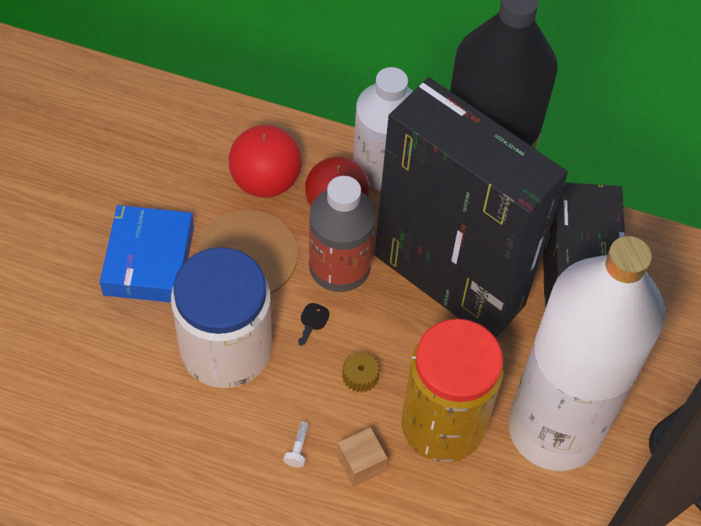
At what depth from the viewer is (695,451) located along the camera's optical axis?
784 millimetres

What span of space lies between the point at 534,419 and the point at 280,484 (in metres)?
0.233

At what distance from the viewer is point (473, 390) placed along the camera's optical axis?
105.1cm

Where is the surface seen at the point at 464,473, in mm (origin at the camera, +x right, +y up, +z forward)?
(102, -189, 1168)

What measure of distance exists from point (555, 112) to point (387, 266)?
125.5 centimetres

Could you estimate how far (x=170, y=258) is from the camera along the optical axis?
123.8cm

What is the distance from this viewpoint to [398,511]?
1147 millimetres

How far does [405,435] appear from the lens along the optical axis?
117.2 cm

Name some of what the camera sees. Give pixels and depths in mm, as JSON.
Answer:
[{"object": "key", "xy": [312, 320], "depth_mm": 1237}, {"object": "bolt", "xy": [296, 453], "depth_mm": 1151}]

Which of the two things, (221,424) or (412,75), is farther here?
(412,75)

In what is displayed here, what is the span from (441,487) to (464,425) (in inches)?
3.62

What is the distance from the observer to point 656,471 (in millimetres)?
752

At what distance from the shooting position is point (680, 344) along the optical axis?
124.2cm

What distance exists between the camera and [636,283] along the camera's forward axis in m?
0.935

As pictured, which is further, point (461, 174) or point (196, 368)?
point (196, 368)

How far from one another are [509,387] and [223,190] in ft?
1.152

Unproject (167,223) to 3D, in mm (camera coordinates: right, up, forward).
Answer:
(-178, 38, 1257)

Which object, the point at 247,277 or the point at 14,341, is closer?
the point at 247,277
